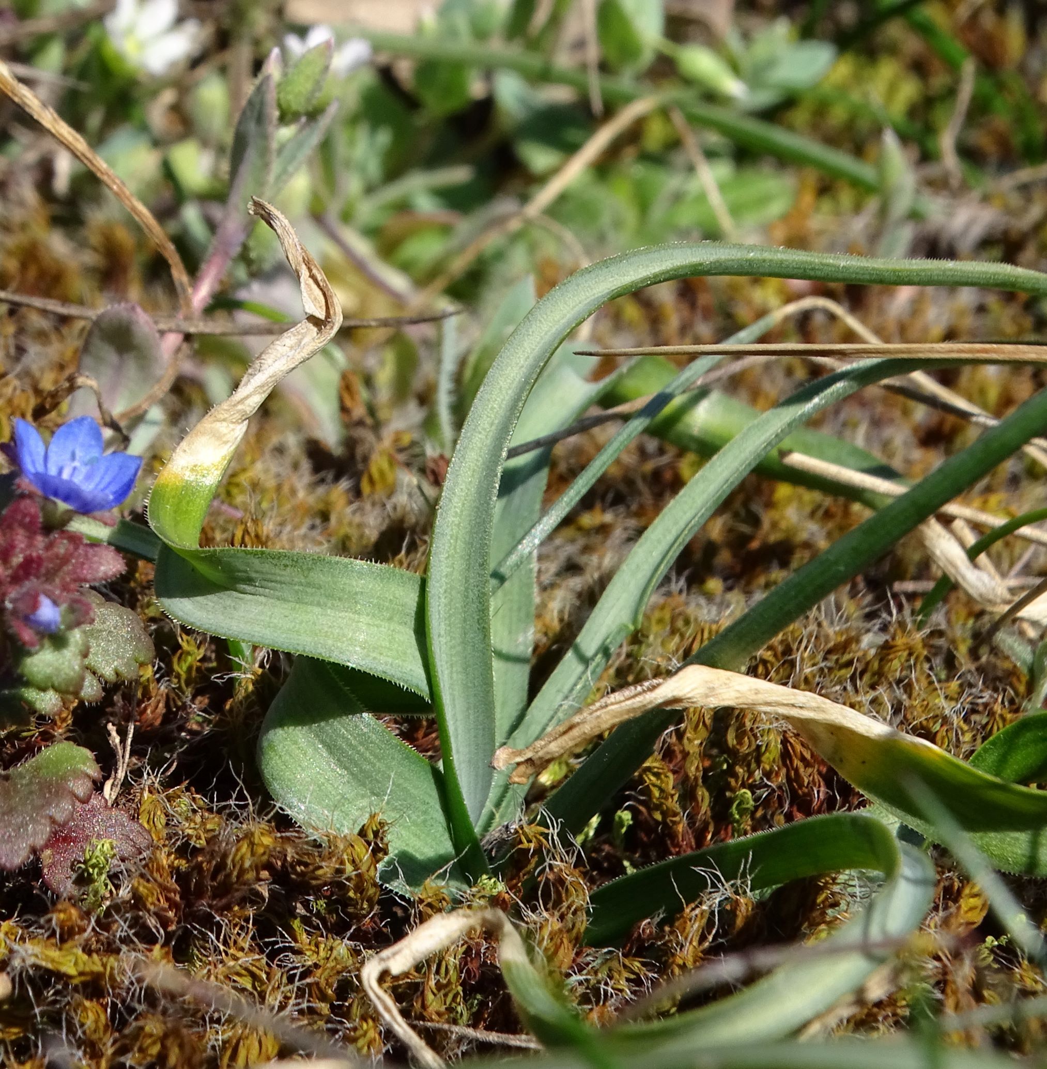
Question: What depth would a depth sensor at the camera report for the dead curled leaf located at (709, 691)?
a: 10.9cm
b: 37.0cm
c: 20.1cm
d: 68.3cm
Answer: a: 10.9cm

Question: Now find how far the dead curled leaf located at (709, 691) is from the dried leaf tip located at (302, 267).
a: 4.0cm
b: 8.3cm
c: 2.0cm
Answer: a: 4.0cm

